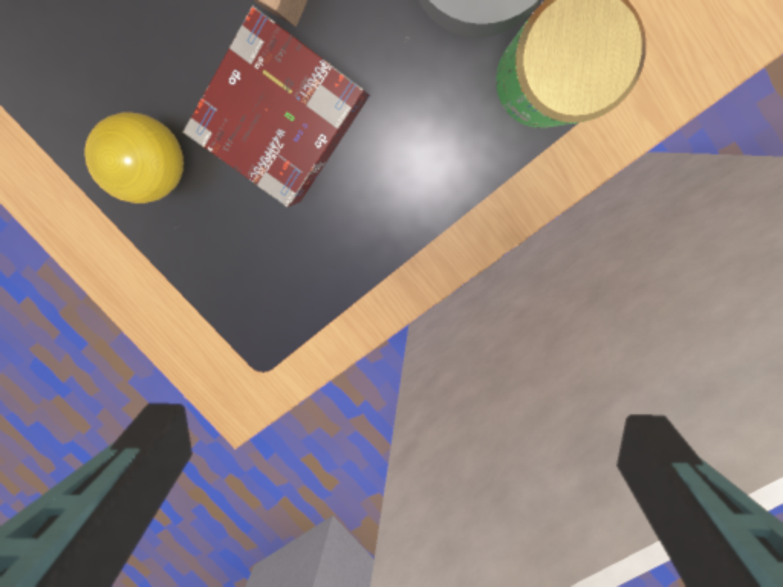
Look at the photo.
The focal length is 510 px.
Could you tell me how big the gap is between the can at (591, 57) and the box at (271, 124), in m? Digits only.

0.100

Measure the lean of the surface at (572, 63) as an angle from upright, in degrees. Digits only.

90

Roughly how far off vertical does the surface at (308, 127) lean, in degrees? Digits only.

90

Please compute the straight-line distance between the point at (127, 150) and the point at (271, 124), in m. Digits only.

0.106

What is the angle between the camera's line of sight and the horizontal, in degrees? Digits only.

73

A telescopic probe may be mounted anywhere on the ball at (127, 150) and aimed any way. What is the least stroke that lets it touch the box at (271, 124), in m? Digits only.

0.014

